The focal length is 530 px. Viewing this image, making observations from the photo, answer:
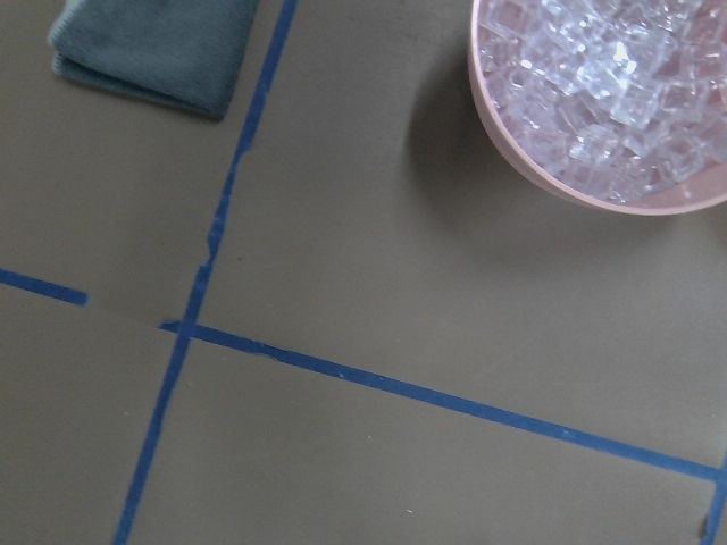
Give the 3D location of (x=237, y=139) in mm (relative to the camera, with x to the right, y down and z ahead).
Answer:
(-90, -93, 372)

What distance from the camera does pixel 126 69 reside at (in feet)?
1.16

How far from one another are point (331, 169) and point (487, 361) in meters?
0.18

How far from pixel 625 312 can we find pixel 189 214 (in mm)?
320

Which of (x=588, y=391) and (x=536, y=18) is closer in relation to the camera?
(x=536, y=18)

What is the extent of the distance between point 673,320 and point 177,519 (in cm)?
37.9

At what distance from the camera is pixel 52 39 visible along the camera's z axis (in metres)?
0.35

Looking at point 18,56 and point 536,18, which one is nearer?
point 536,18

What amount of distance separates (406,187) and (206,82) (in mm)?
155

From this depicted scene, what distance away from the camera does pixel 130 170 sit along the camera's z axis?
0.37 metres

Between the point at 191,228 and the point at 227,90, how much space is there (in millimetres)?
100

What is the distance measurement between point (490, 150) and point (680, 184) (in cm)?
12.3

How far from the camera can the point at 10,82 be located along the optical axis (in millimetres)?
368

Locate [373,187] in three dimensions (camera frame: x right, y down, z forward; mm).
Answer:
(6, -59, 375)

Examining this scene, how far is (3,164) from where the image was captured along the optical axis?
0.37 metres

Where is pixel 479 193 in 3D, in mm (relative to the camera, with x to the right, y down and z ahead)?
(83, -56, 377)

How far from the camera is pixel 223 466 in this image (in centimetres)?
36.7

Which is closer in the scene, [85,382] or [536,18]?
[536,18]

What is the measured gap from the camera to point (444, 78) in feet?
1.24

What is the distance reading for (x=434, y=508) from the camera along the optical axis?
1.218ft

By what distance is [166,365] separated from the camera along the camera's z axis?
1.204 feet
